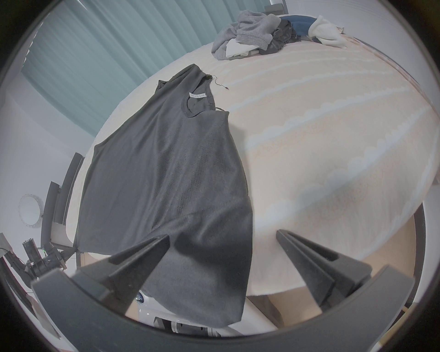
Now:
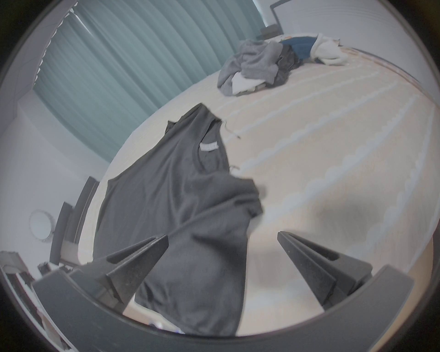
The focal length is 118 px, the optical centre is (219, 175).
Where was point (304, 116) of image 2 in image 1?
[291, 75]
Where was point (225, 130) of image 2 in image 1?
[215, 84]
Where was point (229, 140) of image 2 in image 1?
[217, 91]
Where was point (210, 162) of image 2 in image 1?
[197, 108]
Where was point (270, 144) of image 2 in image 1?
[256, 92]
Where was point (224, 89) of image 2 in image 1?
[218, 53]
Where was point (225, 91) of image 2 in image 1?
[218, 55]
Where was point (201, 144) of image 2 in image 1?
[191, 94]
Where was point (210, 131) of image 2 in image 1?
[200, 86]
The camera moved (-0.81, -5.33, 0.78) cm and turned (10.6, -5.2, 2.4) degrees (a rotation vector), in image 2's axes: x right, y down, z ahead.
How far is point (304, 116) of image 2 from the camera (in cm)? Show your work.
Match in image 1: (291, 75)
Lens distortion: too large to triangulate
Depth ≈ 15.5 cm
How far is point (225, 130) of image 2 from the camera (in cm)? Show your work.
Match in image 1: (215, 84)
Lens distortion: too large to triangulate
Depth ≈ 22.9 cm
